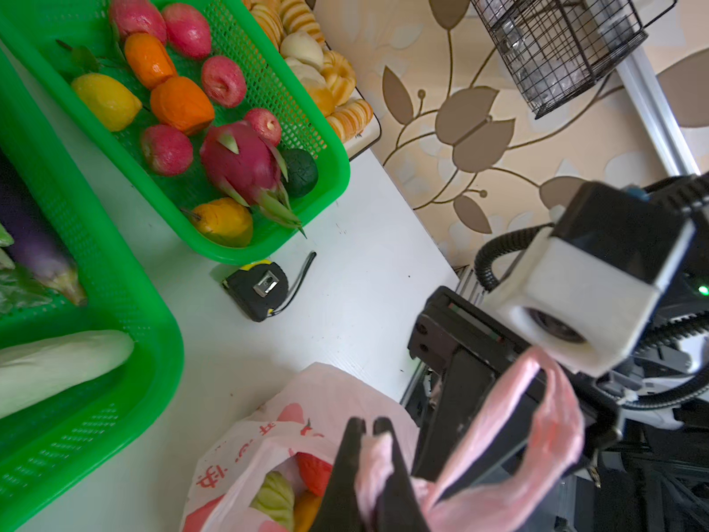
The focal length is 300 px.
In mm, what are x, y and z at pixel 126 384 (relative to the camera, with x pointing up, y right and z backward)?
(-108, -221, -301)

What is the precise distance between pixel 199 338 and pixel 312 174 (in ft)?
0.848

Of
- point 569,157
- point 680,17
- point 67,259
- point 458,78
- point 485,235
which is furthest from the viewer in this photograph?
point 485,235

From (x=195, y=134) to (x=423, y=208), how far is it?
0.507 metres

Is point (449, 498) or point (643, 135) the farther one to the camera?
point (643, 135)

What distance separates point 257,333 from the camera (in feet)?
1.339

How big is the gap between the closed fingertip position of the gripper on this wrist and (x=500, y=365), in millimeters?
78

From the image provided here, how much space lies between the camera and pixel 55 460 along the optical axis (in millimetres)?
233

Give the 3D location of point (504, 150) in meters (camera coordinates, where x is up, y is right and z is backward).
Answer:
(0.209, 0.293, -0.559)

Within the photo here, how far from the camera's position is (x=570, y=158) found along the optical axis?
0.504 m

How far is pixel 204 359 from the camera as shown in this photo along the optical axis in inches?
14.40

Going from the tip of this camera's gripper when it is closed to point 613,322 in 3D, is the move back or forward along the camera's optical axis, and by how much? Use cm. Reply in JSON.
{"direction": "back", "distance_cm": 2.0}

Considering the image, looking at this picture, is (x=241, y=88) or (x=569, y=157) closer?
(x=241, y=88)

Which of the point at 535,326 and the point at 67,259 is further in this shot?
the point at 67,259

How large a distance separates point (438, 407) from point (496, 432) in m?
0.025

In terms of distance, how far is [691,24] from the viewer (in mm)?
352

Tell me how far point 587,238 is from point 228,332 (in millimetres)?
391

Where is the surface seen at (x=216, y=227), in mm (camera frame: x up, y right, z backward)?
(40, -152, -340)

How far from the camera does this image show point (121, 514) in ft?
0.965

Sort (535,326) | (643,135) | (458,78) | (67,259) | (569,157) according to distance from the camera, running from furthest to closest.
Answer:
(458,78) → (569,157) → (643,135) → (67,259) → (535,326)

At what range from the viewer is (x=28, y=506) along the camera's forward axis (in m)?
0.204

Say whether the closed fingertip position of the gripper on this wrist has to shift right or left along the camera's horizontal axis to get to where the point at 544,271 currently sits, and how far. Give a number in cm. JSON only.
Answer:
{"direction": "right", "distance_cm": 5.1}

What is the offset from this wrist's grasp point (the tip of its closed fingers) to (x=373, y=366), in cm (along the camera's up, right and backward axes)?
(-10.8, 2.9, -40.2)

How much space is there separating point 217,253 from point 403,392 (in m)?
0.376

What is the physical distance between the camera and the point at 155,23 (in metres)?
0.390

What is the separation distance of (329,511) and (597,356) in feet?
0.267

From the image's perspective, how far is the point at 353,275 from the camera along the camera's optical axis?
0.524 m
